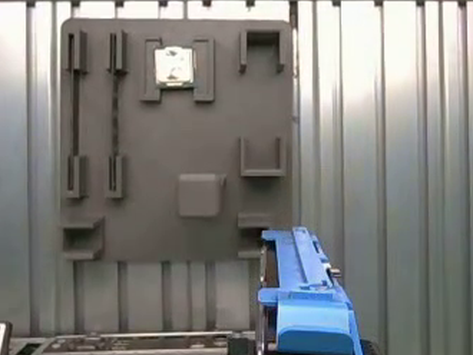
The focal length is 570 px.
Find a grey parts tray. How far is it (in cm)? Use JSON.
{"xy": [175, 113], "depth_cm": 50.8}
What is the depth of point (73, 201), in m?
0.496
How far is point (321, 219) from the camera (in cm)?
52.6
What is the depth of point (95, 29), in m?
0.504
